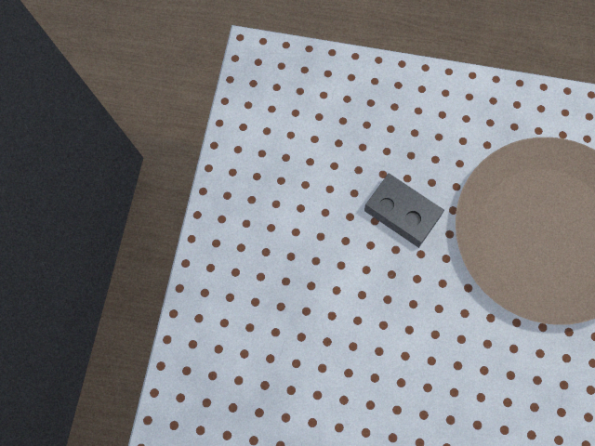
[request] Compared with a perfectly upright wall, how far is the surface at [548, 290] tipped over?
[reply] 90 deg
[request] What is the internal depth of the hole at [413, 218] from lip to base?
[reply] 0.8cm
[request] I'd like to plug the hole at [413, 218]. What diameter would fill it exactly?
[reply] 1.7cm
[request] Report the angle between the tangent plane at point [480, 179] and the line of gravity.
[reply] 53 deg
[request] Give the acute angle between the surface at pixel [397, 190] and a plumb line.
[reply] 90 deg
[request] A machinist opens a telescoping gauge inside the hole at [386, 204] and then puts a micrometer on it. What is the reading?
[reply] 1.6cm
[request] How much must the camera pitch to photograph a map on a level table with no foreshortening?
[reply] 15 deg
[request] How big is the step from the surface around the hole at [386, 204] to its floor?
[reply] 0.5cm
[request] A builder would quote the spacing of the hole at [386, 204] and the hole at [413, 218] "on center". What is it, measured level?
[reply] 3.1cm
